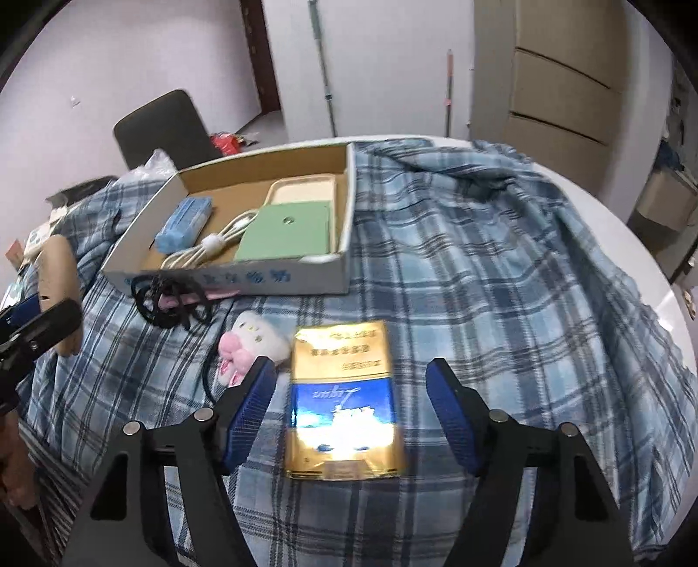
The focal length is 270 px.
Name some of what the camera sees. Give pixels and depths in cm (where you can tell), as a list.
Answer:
- cream case (305, 189): 27.9 cm
- bundled white cable (209, 248)
- white desk (611, 227)
- dark chair (161, 127): 68.5 cm
- blue plaid cloth (480, 261): 19.9 cm
- flat green case (286, 233): 20.6 cm

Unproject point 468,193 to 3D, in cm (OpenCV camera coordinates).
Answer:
(13.3, -10.7, 25.9)

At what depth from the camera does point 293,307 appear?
18.4 cm

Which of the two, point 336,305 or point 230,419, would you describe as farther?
point 336,305

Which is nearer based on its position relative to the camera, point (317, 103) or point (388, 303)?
point (388, 303)

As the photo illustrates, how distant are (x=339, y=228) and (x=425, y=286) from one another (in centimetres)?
9.2

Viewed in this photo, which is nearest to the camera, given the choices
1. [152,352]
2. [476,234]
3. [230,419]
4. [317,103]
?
[230,419]

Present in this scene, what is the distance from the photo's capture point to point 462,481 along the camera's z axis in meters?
0.107

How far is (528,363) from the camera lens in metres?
0.143

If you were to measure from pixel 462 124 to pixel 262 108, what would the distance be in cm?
341.1

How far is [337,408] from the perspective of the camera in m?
0.125

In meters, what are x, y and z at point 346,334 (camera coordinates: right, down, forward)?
(-0.001, 0.024, 0.148)

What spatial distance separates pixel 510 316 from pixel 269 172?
0.974 feet

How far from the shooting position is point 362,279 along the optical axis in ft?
0.648

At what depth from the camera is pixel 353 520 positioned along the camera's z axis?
0.329 ft

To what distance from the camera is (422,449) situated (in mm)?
122

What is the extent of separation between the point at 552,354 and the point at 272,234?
0.230 meters

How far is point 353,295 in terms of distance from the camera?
19.0 centimetres
